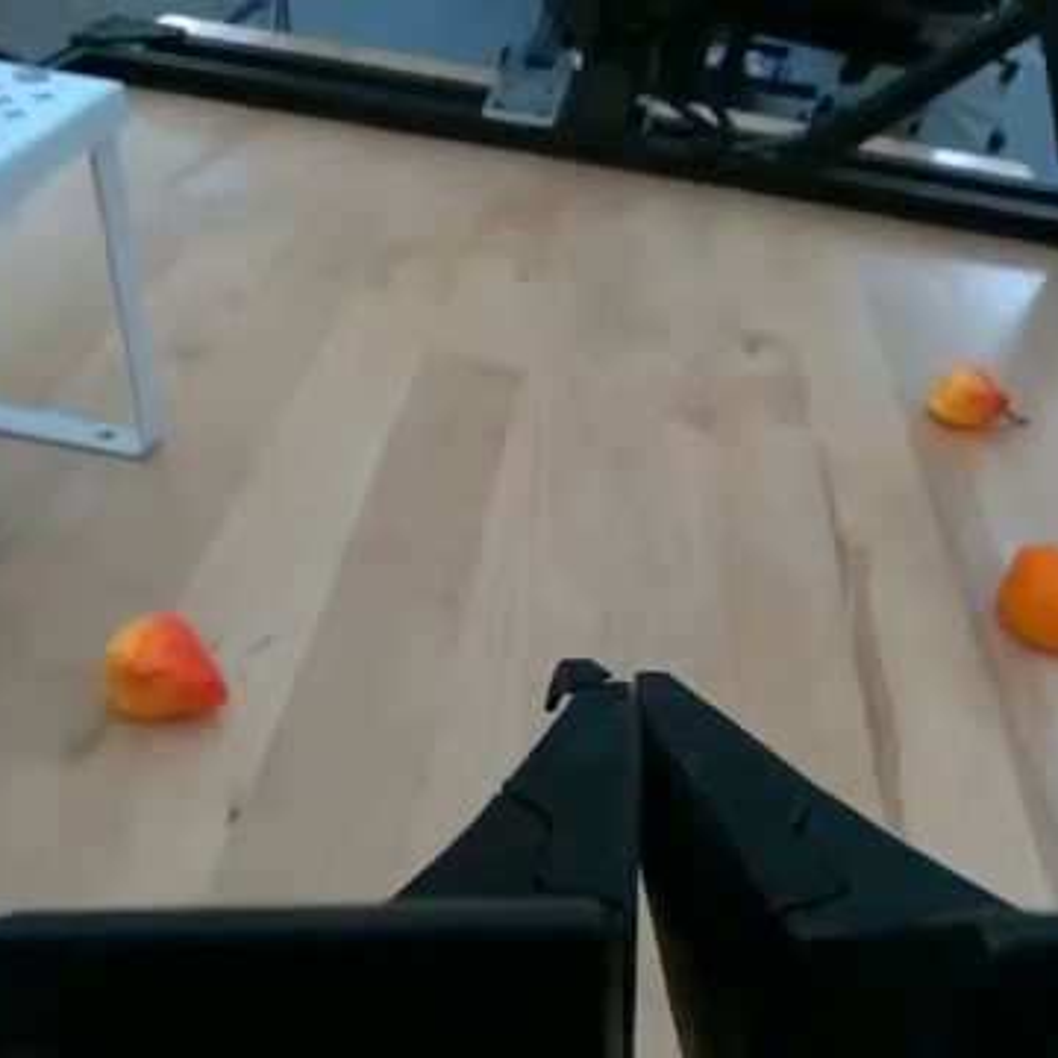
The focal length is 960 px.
[INFO] estimated width of the small rounded orange-and-yellow toy fruit at column 166, row 686: 31 mm
[INFO] the small rounded orange-and-yellow toy fruit at column 166, row 686 depth: 270 mm
